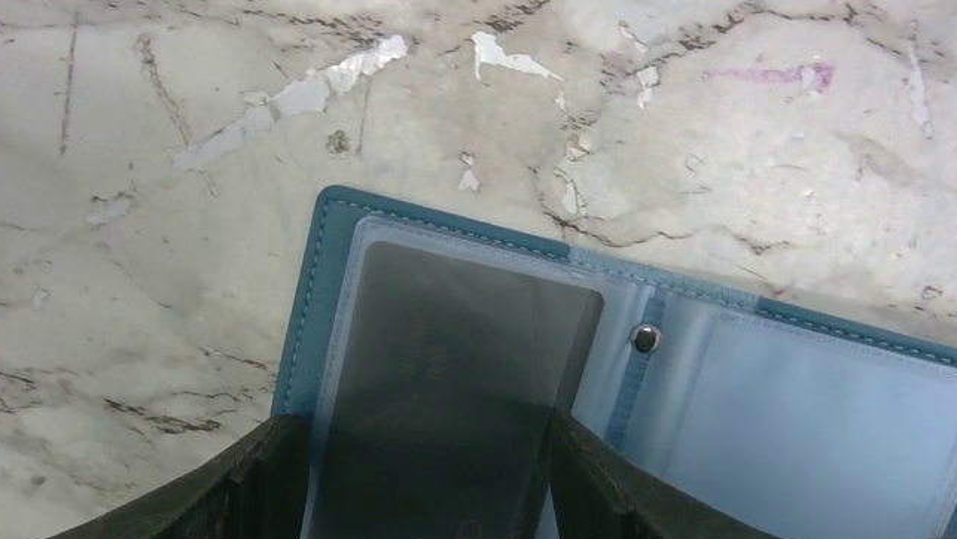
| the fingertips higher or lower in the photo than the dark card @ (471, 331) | lower |
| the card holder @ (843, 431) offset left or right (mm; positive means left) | -95 |
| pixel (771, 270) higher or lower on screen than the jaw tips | higher |
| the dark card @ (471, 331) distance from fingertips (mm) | 25 |
